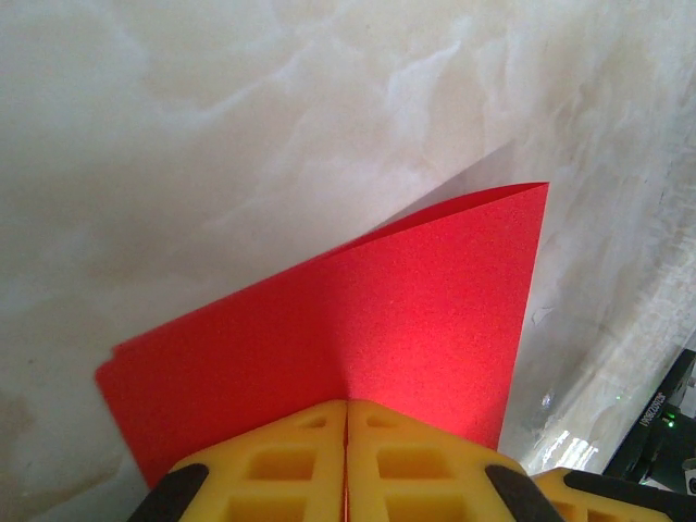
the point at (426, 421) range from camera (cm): 11.6
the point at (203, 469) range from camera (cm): 6.3
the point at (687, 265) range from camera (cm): 29.6
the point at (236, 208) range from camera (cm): 6.3
